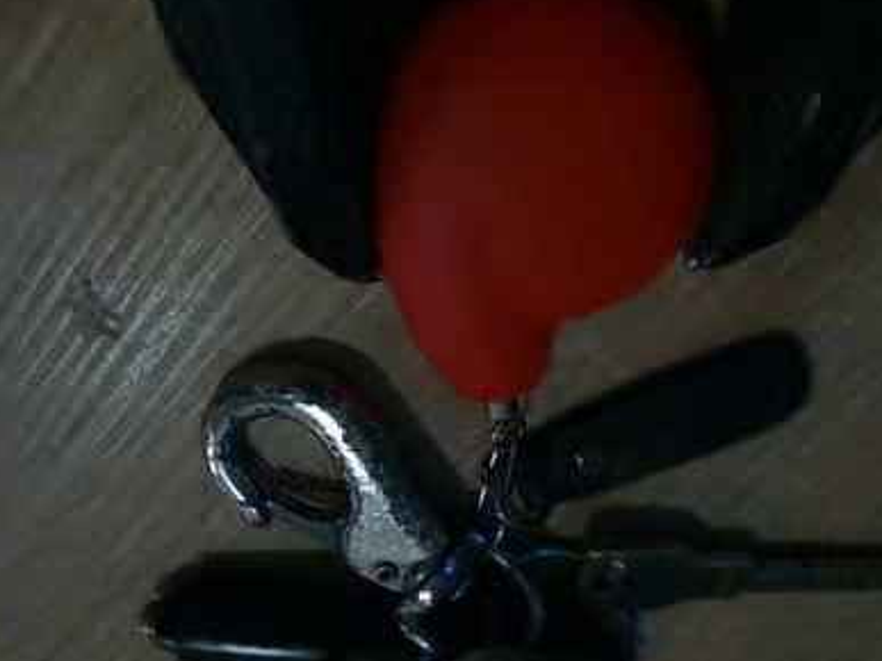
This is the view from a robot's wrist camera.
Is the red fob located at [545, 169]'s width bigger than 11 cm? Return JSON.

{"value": false}

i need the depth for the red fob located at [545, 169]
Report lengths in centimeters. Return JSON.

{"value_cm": 9.1}

